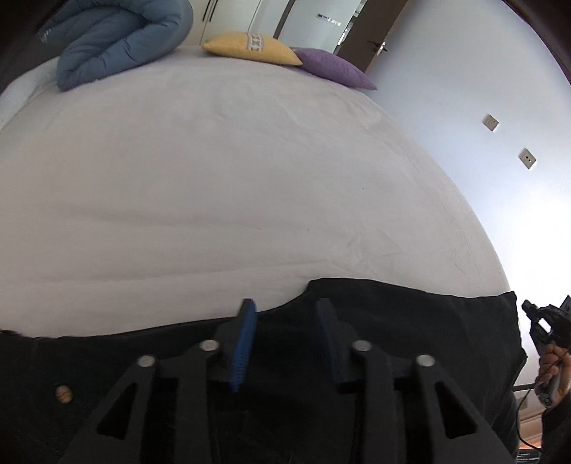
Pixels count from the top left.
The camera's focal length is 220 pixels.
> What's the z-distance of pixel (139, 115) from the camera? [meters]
about 0.230 m
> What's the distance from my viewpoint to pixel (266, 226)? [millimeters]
about 185 mm
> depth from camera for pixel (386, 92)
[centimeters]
about 147.3 cm
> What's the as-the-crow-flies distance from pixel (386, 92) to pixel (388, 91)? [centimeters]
about 3.2 cm
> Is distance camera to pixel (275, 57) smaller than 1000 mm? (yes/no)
yes
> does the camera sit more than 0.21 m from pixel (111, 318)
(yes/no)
no
